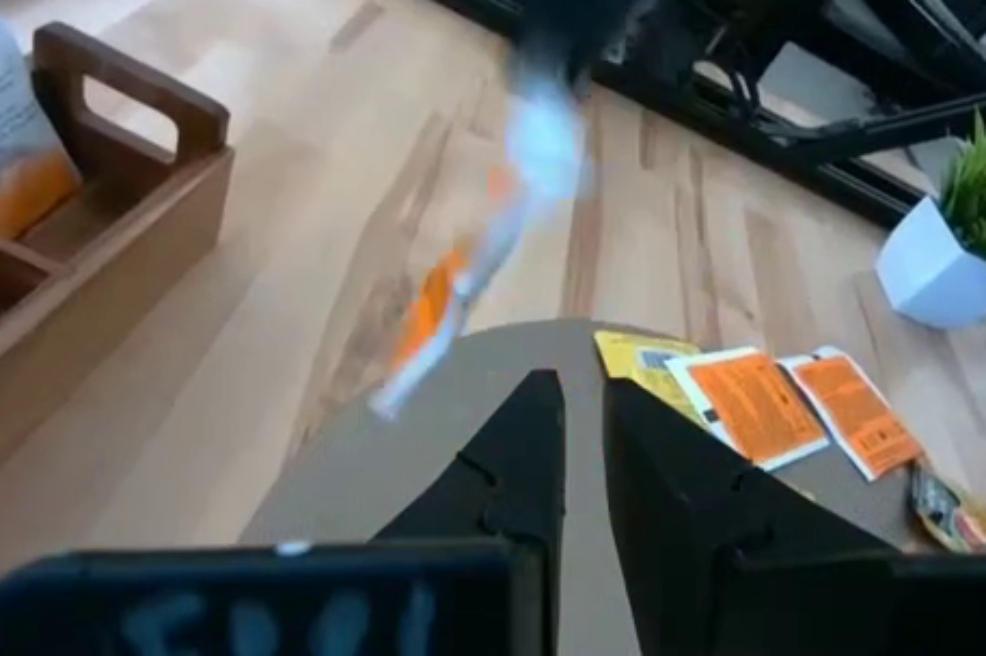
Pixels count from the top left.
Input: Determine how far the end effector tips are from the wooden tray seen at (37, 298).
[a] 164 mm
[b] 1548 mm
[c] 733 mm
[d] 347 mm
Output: [a]
